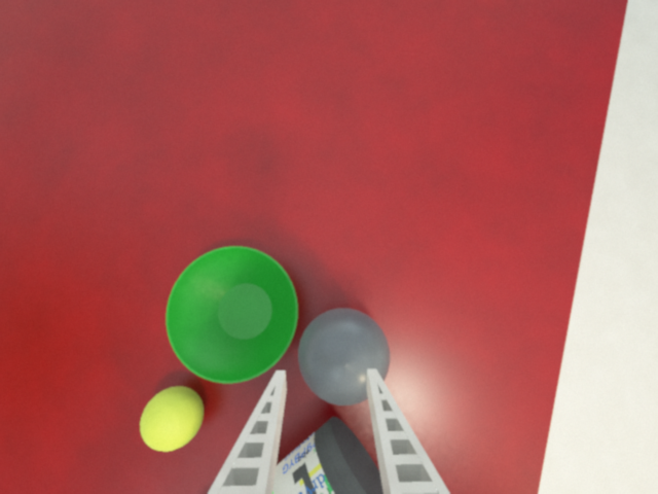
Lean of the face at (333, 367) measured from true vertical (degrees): 78
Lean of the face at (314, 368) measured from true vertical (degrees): 52
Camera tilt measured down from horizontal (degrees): 79
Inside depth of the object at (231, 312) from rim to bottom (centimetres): 3.2
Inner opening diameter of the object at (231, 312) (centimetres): 9.9
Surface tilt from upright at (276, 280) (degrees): 40
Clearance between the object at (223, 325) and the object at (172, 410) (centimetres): 2.1
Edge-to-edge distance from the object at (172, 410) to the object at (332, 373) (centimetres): 8.5
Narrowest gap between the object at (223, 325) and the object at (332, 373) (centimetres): 0.6
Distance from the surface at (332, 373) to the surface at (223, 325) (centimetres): 11.7
